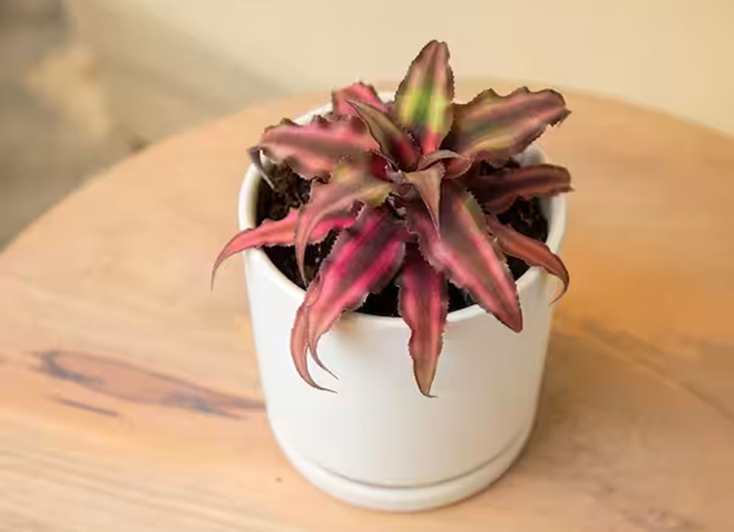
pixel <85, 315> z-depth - 820 millimetres
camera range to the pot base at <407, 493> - 730 millimetres
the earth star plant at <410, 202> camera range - 656 millimetres
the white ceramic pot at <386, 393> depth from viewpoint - 679 millimetres
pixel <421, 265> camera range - 657 millimetres
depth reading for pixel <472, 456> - 723 millimetres
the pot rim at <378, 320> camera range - 655 millimetres
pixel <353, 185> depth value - 648 millimetres
